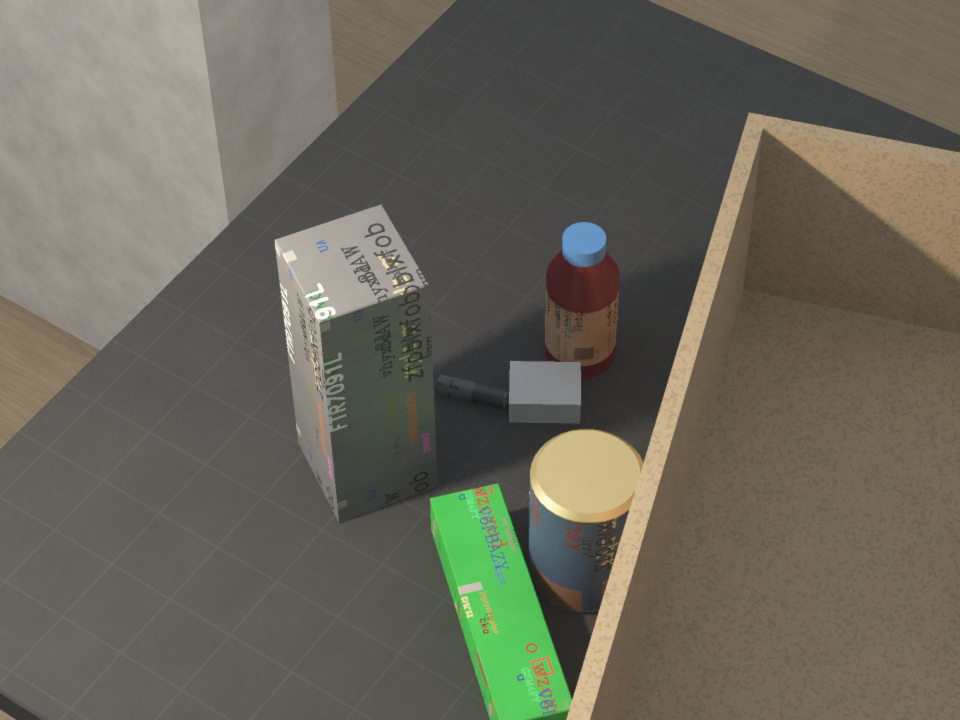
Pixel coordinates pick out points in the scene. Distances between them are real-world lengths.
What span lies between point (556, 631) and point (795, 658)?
0.157 m

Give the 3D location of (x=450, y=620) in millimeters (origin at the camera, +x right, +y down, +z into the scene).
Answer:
(-20, 173, 1486)

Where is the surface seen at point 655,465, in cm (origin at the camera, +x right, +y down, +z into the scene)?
(10.6, 6.4, 135.4)

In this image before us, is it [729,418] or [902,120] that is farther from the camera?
[902,120]

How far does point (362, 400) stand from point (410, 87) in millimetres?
439

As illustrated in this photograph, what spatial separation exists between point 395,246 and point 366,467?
0.562ft

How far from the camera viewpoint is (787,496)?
1.545m

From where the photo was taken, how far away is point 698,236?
5.592 ft

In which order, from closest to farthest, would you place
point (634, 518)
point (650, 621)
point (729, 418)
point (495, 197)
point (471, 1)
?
point (634, 518)
point (650, 621)
point (729, 418)
point (495, 197)
point (471, 1)

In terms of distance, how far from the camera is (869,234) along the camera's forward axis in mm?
1586

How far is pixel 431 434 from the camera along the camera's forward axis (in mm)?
1508

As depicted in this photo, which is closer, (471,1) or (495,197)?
(495,197)

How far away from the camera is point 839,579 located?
1500 mm

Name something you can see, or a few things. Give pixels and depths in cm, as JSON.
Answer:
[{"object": "can", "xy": [579, 514], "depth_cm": 140.6}, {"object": "block", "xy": [544, 392], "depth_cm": 158.1}]

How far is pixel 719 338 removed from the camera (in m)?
1.551

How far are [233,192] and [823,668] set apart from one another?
1122 mm

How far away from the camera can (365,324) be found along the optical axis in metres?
1.394

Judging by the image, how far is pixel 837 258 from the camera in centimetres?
161.3
